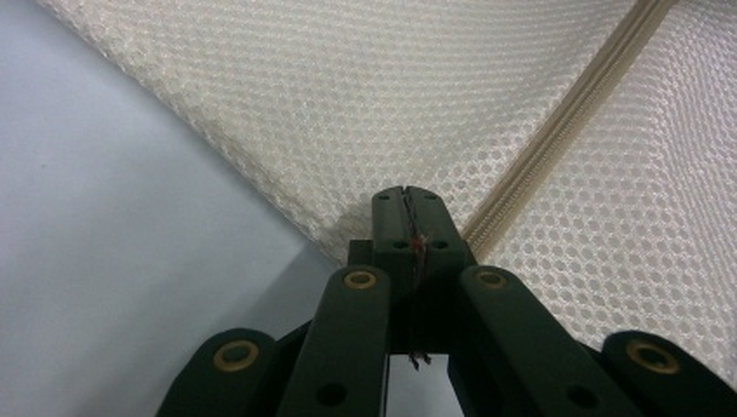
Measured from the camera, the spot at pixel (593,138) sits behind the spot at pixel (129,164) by 2.5 centimeters.
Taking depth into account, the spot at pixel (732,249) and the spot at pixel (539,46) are 10.0 centimeters apart.
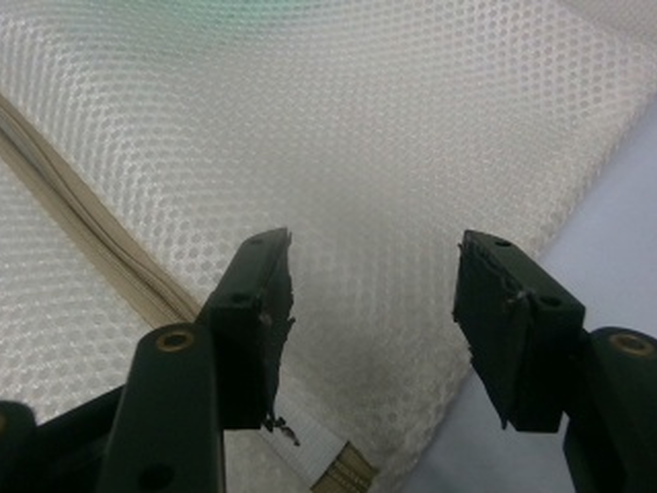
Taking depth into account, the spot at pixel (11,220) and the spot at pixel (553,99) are 19.1 centimeters apart.
